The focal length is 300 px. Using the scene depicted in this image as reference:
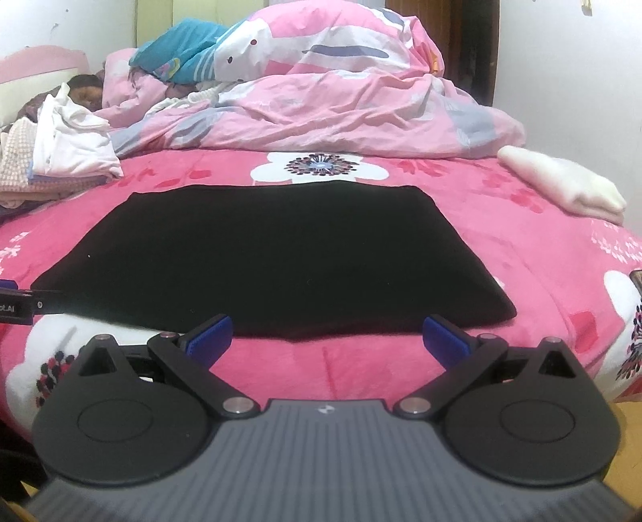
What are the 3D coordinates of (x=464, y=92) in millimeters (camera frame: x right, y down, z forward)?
(489, -547, 893)

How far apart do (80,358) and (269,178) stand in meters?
0.464

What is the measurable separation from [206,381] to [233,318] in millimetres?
158

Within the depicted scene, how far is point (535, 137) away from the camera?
1394 mm

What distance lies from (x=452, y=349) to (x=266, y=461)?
85mm

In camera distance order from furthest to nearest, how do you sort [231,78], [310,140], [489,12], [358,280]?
[489,12] → [231,78] → [310,140] → [358,280]

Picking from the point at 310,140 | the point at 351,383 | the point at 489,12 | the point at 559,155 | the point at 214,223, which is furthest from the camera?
the point at 489,12

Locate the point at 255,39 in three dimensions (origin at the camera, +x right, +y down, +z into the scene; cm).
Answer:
(-22.3, -64.4, 76.2)

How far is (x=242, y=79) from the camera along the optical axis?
2.728 feet

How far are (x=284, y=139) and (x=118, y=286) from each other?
0.477 meters

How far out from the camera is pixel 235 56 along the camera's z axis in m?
0.776

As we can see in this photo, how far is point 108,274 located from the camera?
245mm

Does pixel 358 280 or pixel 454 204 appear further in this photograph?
pixel 454 204

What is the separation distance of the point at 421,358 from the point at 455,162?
539mm

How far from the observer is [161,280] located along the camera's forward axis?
0.246 meters

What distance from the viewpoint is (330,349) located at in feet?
0.650

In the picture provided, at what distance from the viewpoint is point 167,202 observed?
39.2 centimetres

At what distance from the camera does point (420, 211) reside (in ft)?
1.213

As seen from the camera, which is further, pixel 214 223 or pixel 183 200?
pixel 183 200

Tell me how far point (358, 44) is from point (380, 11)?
252mm

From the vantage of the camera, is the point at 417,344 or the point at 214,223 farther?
the point at 214,223

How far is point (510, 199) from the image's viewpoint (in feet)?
1.499

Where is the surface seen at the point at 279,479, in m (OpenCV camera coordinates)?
(-0.008, 0.037, 0.036)
